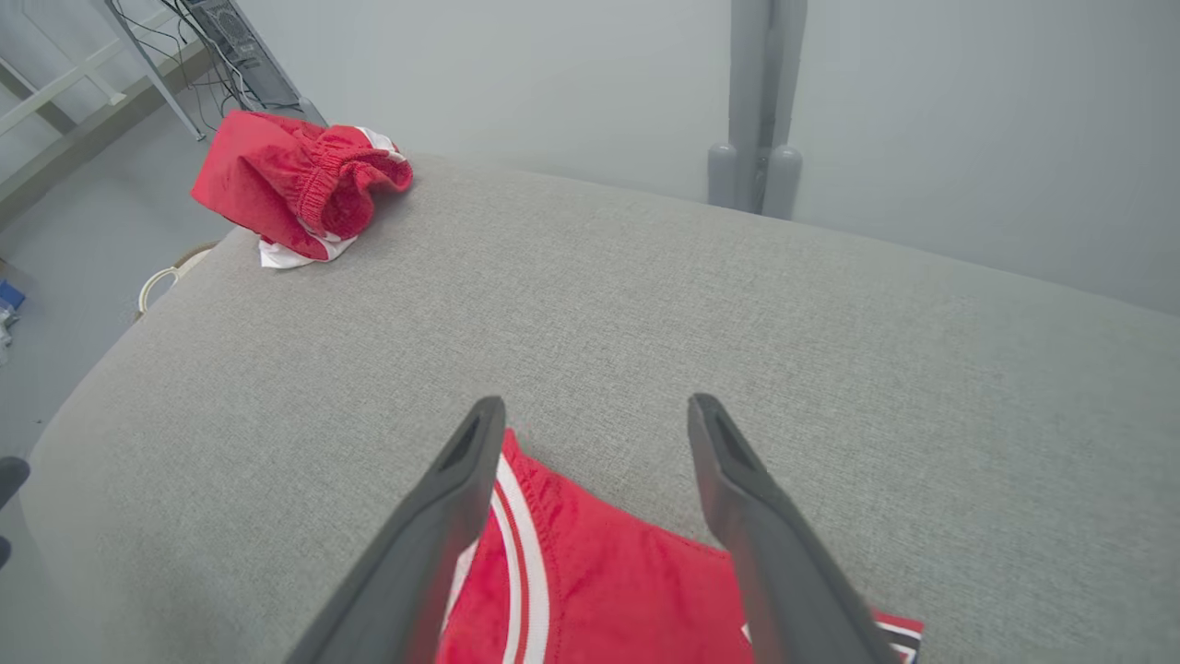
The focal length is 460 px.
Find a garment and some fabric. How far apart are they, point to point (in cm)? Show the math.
Garment: pixel (584, 586), depth ≈ 20.0 cm
Fabric: pixel (292, 176), depth ≈ 33.0 cm
Difference in the image plane ≈ 31.0 cm
Depth difference = 33.0 - 20.0 = 13.0 cm
Straight-line distance = √(difference in the image plane² + depth difference²) = √(31.0² + 13.0²) = 33.6 cm
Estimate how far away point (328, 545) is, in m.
0.252
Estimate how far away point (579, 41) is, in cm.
57.4
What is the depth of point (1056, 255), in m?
0.480
